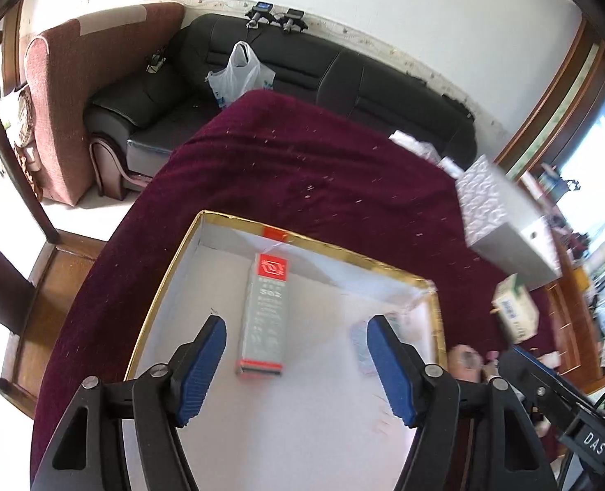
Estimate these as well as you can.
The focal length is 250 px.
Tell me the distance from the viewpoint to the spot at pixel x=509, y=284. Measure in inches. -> I'd estimate 12.2in.
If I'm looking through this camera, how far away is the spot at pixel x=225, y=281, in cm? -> I'd say 18.7cm.
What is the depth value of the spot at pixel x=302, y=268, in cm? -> It's about 20.7cm away.
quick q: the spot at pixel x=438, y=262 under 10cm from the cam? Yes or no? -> no
